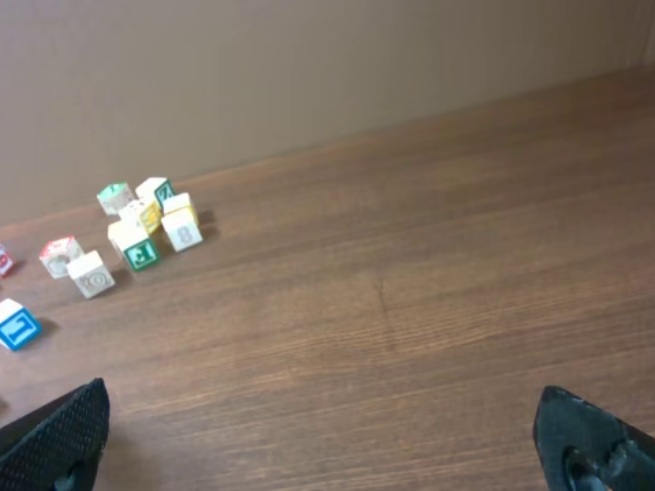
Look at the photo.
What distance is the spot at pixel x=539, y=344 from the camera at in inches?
11.2

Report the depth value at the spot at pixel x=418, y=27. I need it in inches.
21.6

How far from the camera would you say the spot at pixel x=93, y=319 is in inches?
15.8

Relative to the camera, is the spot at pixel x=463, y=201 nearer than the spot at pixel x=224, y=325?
No.

